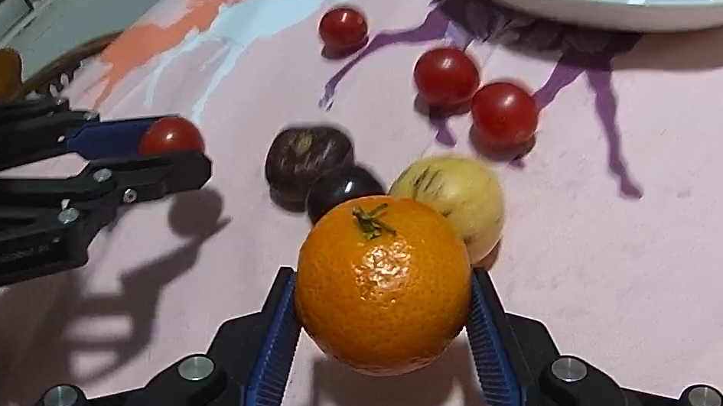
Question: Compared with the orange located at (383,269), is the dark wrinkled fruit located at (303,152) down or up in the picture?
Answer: Up.

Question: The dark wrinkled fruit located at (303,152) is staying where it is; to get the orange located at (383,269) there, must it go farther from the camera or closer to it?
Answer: Farther.

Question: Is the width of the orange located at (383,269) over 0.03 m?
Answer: Yes.

